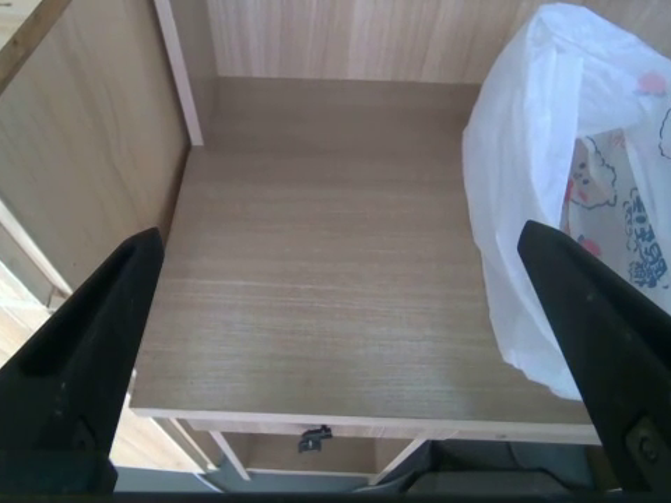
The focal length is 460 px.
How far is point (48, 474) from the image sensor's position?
0.063m

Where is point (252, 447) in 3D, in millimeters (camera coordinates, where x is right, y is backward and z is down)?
(-168, -903, 389)

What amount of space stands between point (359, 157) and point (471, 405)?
0.311 meters

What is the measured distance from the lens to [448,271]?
0.491 meters

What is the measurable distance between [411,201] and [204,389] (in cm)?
30.3

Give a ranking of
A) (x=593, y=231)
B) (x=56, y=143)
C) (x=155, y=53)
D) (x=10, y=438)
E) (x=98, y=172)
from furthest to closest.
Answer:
(x=593, y=231), (x=155, y=53), (x=98, y=172), (x=56, y=143), (x=10, y=438)

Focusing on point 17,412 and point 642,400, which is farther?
point 642,400

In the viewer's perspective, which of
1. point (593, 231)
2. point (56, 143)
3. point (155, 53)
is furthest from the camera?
point (593, 231)

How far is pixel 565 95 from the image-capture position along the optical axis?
1.298 feet

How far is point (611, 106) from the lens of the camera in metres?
0.516

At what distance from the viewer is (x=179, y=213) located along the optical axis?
502 millimetres

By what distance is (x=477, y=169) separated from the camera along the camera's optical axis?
513 mm

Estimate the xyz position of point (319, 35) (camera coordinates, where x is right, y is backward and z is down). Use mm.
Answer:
(-24, -602, -275)

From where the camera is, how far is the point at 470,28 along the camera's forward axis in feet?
1.979

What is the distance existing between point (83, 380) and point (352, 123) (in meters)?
0.568

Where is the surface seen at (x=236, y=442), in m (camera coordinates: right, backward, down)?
(-0.166, -0.752, 0.316)

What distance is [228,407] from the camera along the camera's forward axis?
1.276 feet

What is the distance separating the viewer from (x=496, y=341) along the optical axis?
44.8cm

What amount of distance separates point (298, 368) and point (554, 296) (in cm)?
32.3

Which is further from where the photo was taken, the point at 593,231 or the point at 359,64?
the point at 359,64

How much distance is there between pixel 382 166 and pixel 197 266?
250 millimetres

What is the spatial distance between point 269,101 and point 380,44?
162 millimetres

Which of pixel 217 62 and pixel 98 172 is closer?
pixel 98 172
